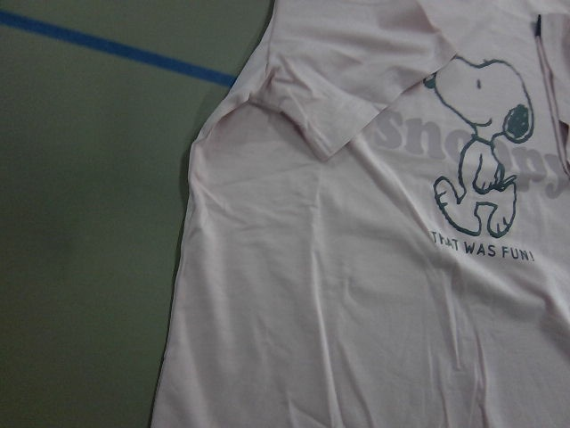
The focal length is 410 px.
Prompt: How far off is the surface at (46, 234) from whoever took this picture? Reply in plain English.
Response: The camera is separated from the surface at (46, 234) by 27.0 cm.

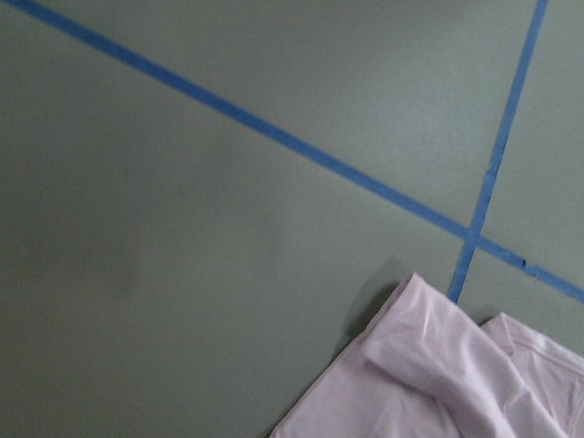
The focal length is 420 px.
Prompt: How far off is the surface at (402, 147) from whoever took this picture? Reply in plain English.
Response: The camera is separated from the surface at (402, 147) by 32.0 cm.

